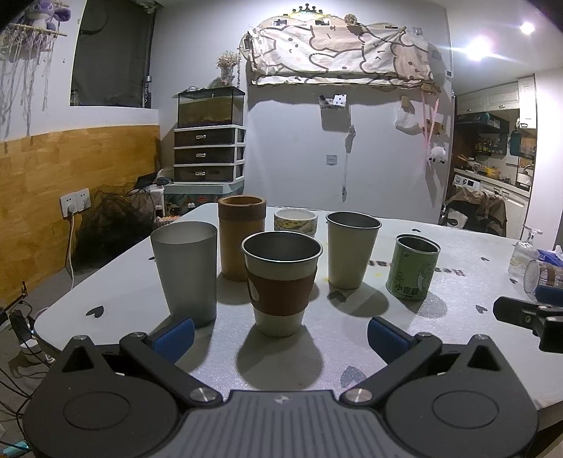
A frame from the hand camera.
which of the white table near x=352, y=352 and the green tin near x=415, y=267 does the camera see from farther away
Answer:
green tin
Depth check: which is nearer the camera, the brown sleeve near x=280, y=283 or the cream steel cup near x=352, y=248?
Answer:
brown sleeve
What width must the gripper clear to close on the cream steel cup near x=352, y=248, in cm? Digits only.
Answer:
6.5
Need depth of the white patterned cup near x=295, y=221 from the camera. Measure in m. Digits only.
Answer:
0.362
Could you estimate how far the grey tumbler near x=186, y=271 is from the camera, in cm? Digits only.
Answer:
25.9
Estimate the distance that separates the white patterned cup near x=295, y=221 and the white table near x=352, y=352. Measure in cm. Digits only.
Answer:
18.8
